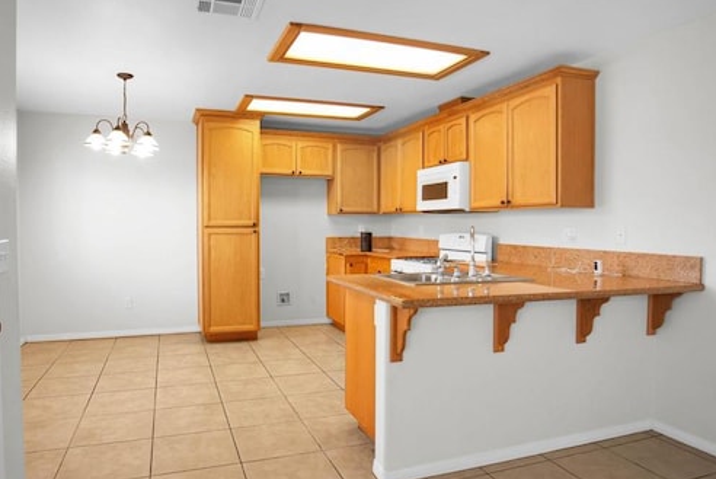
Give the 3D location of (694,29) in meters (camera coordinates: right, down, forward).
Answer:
(1.86, -1.15, 2.84)

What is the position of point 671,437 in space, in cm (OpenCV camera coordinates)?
(180, 114, 291)

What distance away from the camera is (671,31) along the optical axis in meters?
2.94

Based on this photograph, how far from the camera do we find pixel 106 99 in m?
4.55

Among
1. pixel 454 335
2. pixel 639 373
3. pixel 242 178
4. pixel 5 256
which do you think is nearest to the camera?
pixel 5 256

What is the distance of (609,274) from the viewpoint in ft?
10.6

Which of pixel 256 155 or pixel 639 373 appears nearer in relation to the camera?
pixel 639 373

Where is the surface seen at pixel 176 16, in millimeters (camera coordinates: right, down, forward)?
(-996, -1220, 2751)

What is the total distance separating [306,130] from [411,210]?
166 cm

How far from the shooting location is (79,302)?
5.19 m

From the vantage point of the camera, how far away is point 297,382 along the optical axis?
3.87m

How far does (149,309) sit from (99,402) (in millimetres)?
2107

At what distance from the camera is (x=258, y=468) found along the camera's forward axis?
2.50m

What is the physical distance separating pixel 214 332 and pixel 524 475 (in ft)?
11.2

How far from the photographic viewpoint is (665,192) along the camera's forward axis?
2.96 meters

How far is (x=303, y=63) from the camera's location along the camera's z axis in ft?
11.3

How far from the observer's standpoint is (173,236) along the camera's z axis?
549cm

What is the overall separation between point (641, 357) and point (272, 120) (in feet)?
13.6

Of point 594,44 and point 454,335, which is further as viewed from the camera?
point 594,44

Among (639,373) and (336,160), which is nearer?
(639,373)

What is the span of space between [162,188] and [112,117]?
865 mm

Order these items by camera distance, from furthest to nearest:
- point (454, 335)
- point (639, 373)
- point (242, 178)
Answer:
1. point (242, 178)
2. point (639, 373)
3. point (454, 335)

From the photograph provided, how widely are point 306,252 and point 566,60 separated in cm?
353
